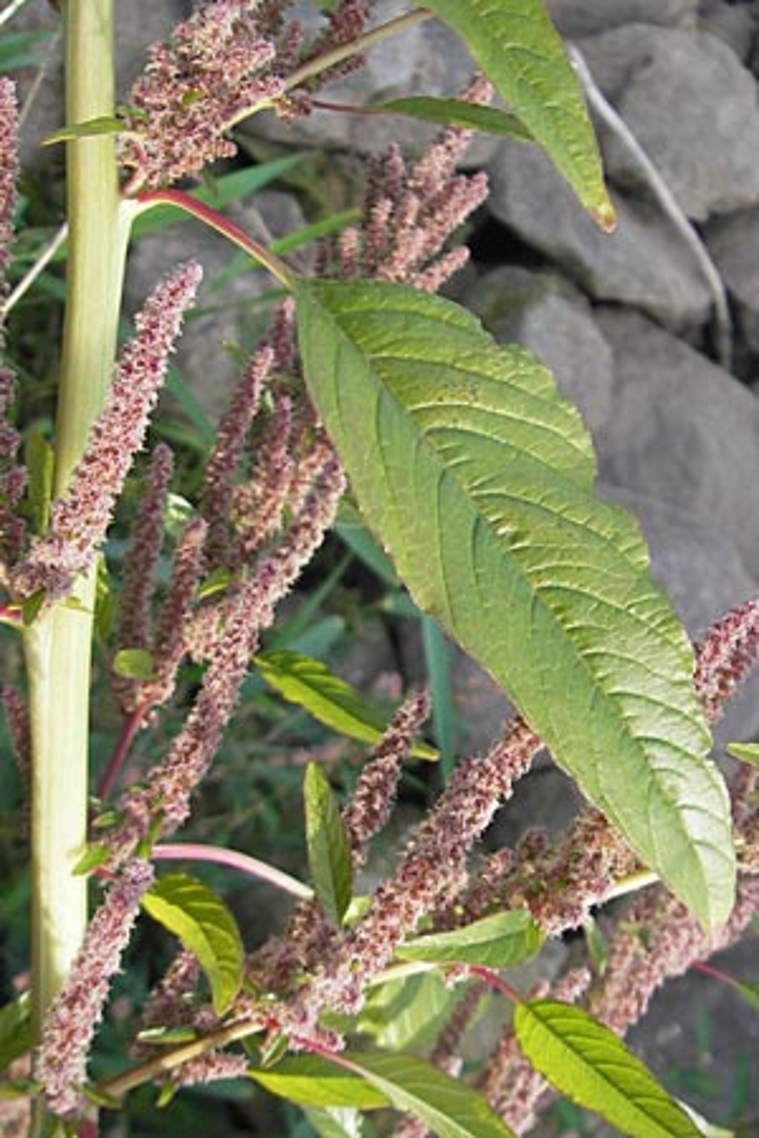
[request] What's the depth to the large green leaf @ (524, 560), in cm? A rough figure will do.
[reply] 46 centimetres
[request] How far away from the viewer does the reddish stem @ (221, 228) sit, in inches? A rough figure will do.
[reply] 21 inches
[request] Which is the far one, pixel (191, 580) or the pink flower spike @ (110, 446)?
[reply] pixel (191, 580)
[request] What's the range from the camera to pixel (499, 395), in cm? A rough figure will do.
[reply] 48 centimetres
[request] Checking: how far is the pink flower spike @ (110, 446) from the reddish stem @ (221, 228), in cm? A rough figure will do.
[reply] 5 centimetres
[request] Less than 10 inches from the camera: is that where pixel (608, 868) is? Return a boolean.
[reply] false
